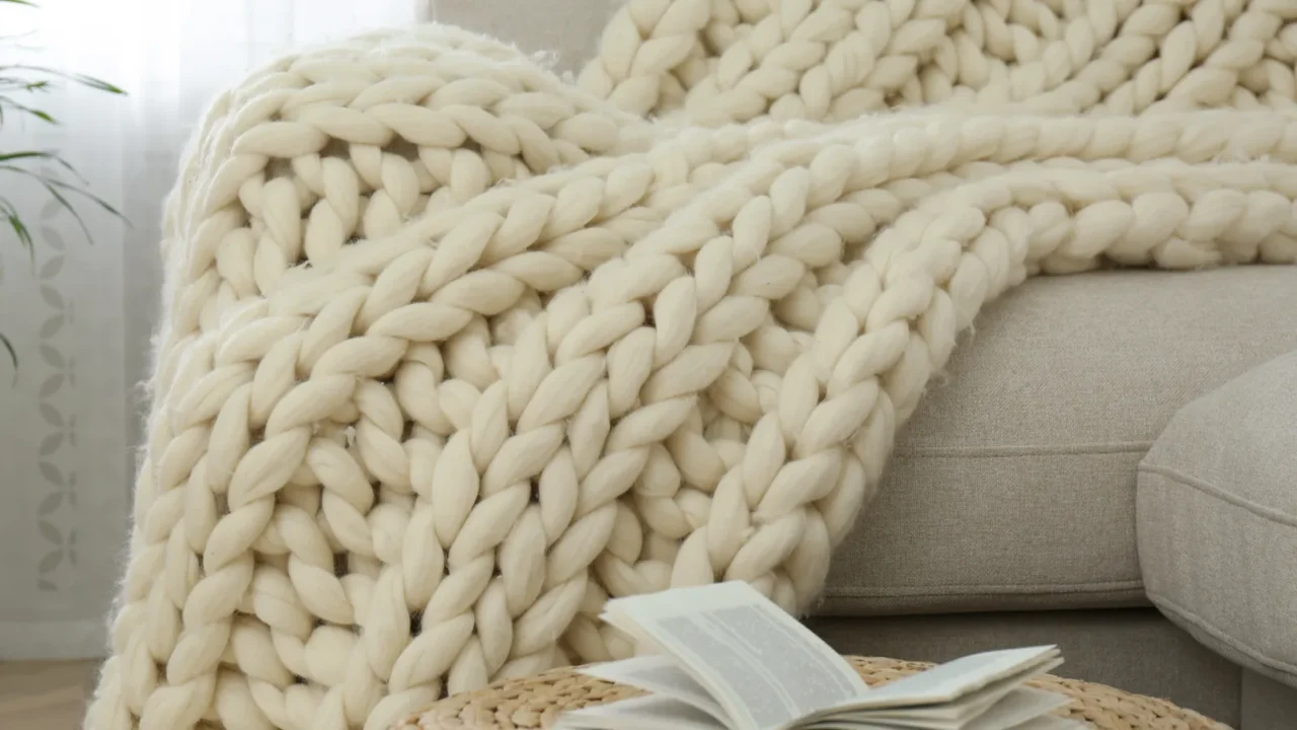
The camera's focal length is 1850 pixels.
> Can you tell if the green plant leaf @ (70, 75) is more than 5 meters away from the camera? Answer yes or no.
No
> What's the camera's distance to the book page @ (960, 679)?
0.95 meters
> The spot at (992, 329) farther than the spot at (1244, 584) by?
0.18 meters
